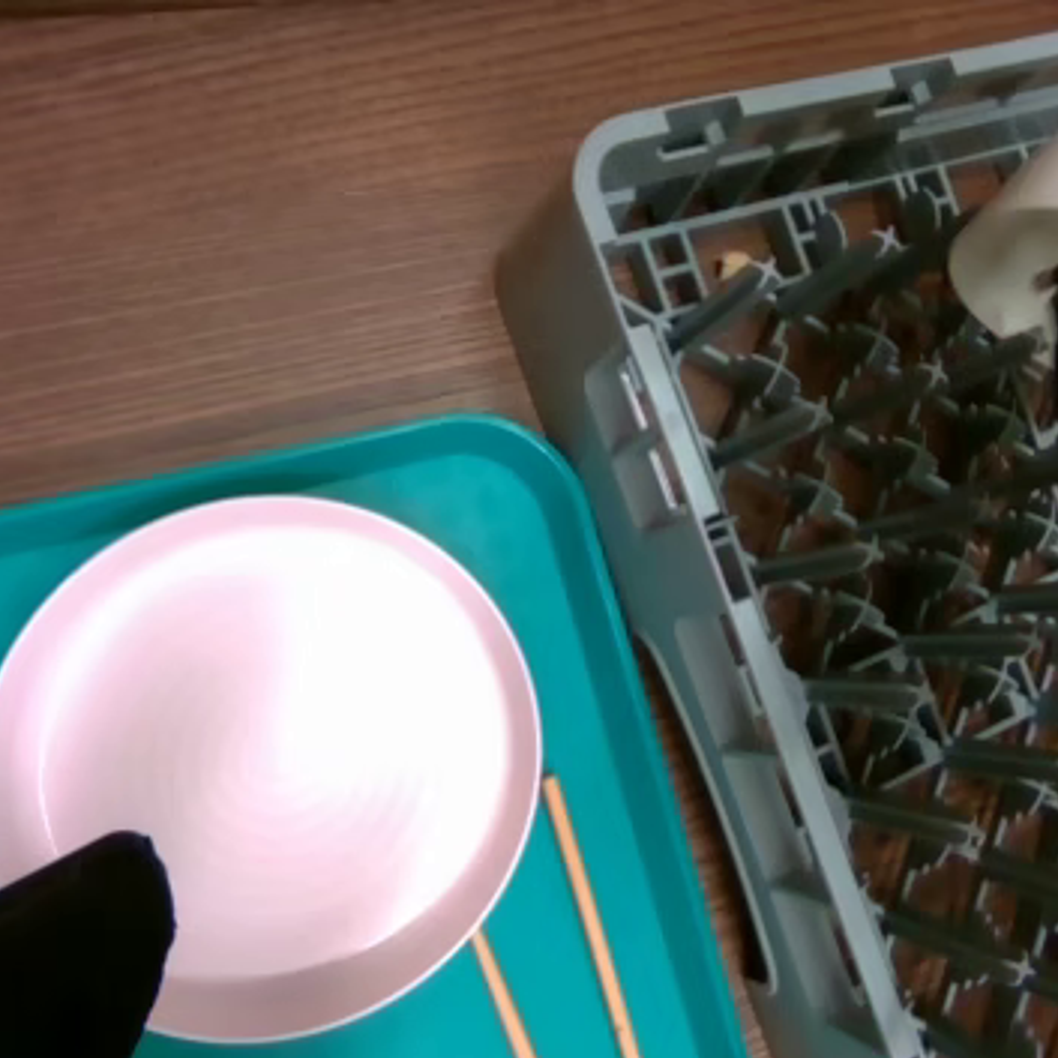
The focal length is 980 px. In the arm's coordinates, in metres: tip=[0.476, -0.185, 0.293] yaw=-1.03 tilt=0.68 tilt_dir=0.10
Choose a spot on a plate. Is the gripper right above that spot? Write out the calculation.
Plate: pixel (262, 705)
Going straight down, the gripper lands at: (378, 738)
Error right in the image ≈ -0.042 m
Error up in the image ≈ 0.011 m
Image right, in the arm's axes = (cos(yaw), sin(yaw)) = (cos(-1.03), sin(-1.03)) = (0.515, -0.857)
Image up, in the arm's axes = (-sin(yaw), cos(yaw)) = (0.857, 0.515)
Move = error right · image right + error up · image up = -0.042 · (0.515, -0.857) + 0.011 · (0.857, 0.515) = (-0.012, 0.042) m
New position = tip + move = (0.476, -0.185) + (-0.012, 0.042) = (0.464, -0.143) m
Length of the move = √((-0.012)² + 0.042²) = 0.044 m
Lined up (within 0.02 m)? 0.044 ≥ 0.02, so no
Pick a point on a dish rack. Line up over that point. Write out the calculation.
Dish rack: pixel (894, 624)
Going straight down, the gripper lands at: (378, 738)
Error right in the image ≈ 0.220 m
Error up in the image ≈ 0.049 m
Image right, in the arm's axes = (cos(yaw), sin(yaw)) = (cos(-1.03), sin(-1.03)) = (0.515, -0.857)
Image up, in the arm's axes = (-sin(yaw), cos(yaw)) = (0.857, 0.515)
Move = error right · image right + error up · image up = 0.220 · (0.515, -0.857) + 0.049 · (0.857, 0.515) = (0.155, -0.163) m
New position = tip + move = (0.476, -0.185) + (0.155, -0.163) = (0.631, -0.348) m
Length of the move = √(0.155² + (-0.163)²) = 0.225 m
Lined up to begin with (within 0.02 m)? 0.225 ≥ 0.02, so no
